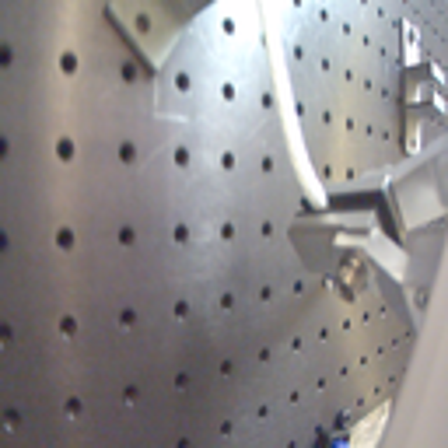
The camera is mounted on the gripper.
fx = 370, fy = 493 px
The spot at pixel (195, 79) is 0 in above the table.
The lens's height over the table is 5 in.
